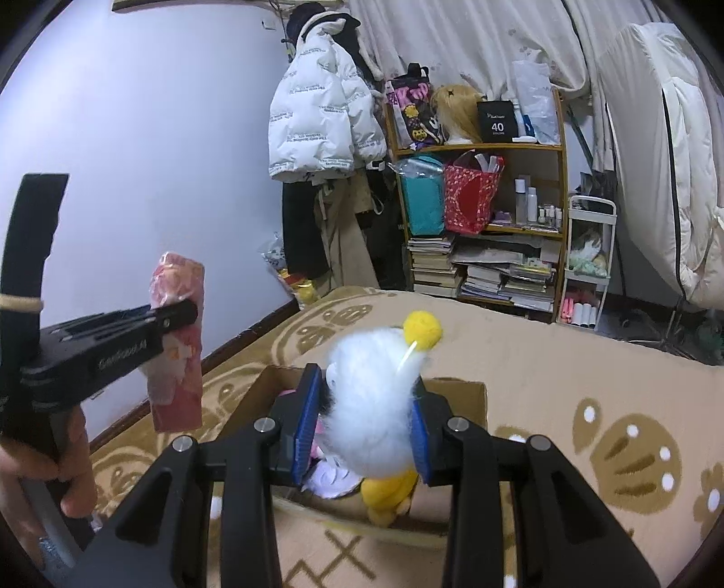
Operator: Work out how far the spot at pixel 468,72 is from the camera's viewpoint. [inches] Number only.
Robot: 32.9
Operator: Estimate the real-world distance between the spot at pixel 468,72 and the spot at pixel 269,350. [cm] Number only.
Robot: 129.5
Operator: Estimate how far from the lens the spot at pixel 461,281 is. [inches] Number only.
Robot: 46.5
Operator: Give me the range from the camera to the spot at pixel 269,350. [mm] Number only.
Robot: 554
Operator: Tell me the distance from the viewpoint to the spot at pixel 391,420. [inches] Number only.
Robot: 3.6
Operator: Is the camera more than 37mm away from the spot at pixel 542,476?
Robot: yes
